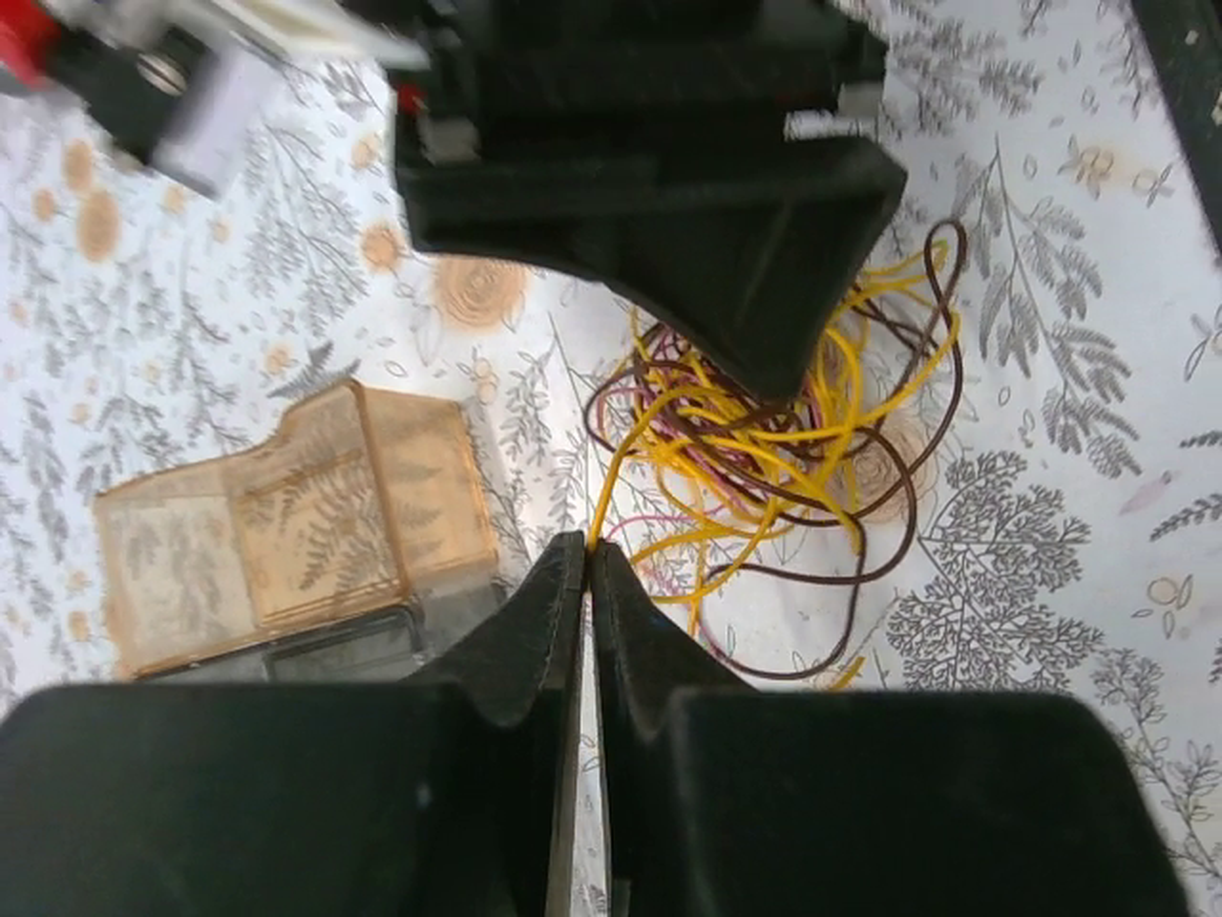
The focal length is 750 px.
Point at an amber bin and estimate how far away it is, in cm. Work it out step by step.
Pixel: (354, 514)
Opposite edges: (105, 567), (475, 465)
Size in the image = sqrt((475 - 105)^2 + (567 - 465)^2) = 384 px
True size: about 16.7 cm
Depth = focal length * true size / size in the image = 750 * 16.7 / 384 = 32.6 cm
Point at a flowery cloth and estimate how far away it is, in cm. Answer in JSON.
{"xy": [172, 316], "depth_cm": 39.7}
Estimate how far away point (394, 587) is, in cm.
25.9
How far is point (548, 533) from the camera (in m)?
0.30
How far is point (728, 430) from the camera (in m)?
0.25
